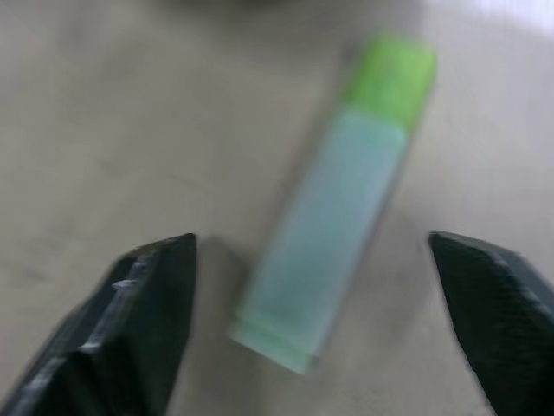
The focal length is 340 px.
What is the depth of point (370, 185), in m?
0.106
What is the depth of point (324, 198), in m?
0.105
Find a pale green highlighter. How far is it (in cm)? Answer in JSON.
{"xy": [287, 309], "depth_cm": 9.4}
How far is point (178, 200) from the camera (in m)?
0.111
